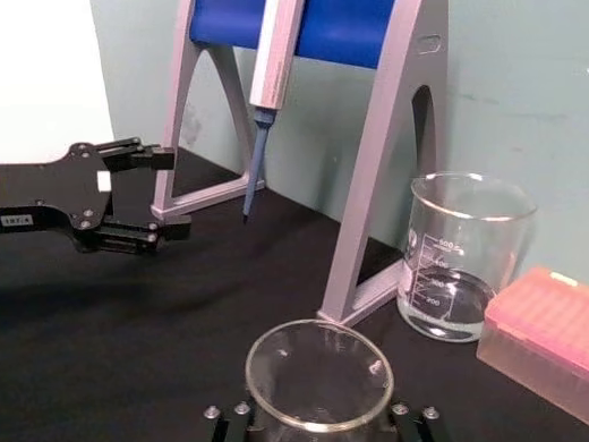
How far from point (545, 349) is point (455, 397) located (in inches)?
2.73

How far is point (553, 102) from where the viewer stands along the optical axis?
34.3cm

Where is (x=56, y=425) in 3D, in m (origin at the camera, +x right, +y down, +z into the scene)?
(-0.152, 0.130, 0.279)

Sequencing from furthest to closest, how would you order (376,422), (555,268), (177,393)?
(555,268), (177,393), (376,422)

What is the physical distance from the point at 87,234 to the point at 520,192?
0.320 metres

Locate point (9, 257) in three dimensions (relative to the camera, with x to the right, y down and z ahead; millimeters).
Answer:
(-291, 38, 453)

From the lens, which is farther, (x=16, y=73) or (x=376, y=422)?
(x=16, y=73)

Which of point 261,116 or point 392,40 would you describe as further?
point 261,116

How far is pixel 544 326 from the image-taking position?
0.305 meters

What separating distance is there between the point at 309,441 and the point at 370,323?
26.0 cm

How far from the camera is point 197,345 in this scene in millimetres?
350

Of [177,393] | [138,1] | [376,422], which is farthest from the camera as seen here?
[138,1]

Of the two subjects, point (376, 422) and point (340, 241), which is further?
point (340, 241)

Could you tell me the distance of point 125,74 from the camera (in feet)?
2.914

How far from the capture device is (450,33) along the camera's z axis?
15.23 inches

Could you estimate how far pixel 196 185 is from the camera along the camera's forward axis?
25.36 inches

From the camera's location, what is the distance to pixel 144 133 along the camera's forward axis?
90.6 centimetres

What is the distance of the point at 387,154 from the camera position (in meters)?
0.326

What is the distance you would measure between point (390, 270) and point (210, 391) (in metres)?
0.208

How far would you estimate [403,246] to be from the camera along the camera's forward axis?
49.0cm

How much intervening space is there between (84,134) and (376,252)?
0.788m

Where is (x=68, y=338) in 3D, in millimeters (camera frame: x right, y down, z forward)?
(-179, 93, 351)

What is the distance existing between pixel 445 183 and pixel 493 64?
0.340 ft
